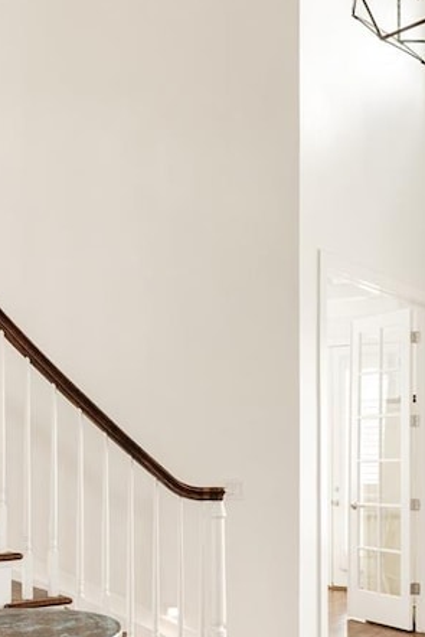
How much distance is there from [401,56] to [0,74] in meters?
2.67

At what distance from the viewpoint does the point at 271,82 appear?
5112 millimetres

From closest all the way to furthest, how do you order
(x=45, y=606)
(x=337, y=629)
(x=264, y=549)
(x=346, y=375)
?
(x=45, y=606) < (x=264, y=549) < (x=337, y=629) < (x=346, y=375)

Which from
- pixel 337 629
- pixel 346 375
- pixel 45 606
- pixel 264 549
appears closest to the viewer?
pixel 45 606

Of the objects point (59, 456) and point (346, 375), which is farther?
point (346, 375)

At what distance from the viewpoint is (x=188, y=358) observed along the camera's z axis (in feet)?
16.3

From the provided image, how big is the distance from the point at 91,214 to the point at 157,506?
2.19 m

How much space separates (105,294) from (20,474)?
1.13 metres

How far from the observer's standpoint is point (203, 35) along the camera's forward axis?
523cm

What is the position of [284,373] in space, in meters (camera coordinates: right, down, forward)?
(0.40, 0.31, 4.85)

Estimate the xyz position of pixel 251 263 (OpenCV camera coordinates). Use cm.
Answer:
(22, -30, 497)

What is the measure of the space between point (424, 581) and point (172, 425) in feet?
8.20

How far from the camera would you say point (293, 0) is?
5152mm

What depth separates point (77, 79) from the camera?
213 inches

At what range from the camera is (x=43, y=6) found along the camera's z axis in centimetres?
552

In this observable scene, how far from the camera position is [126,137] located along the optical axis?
5.26 m

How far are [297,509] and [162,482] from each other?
132cm

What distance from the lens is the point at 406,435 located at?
247 inches

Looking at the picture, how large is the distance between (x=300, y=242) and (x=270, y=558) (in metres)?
1.75

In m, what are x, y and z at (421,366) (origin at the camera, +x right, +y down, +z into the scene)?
(1.53, 0.35, 6.36)

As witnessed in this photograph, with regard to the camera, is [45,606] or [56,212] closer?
[45,606]

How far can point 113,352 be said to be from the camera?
509cm

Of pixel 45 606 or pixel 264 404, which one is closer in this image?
pixel 45 606
